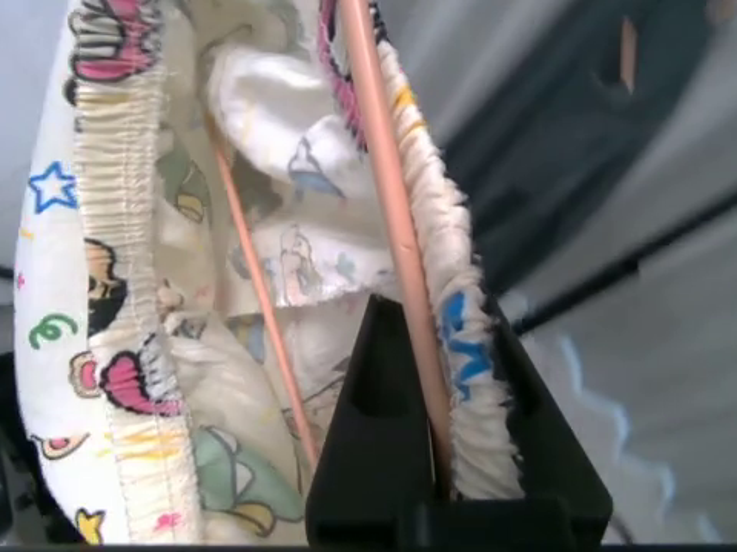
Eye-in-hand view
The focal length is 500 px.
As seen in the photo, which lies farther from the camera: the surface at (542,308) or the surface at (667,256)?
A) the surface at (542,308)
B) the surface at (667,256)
A) the surface at (542,308)
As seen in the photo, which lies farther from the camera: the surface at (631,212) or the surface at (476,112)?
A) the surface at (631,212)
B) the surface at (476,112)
B) the surface at (476,112)
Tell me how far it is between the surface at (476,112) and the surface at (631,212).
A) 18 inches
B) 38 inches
A) 18 inches
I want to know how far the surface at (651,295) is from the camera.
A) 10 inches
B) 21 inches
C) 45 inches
C) 45 inches
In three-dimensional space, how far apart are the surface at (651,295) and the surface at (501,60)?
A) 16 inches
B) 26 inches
B) 26 inches
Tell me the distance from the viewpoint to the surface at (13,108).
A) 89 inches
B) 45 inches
B) 45 inches
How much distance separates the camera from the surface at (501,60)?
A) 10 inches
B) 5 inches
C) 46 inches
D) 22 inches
C) 46 inches
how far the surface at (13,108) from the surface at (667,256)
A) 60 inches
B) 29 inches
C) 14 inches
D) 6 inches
A) 60 inches
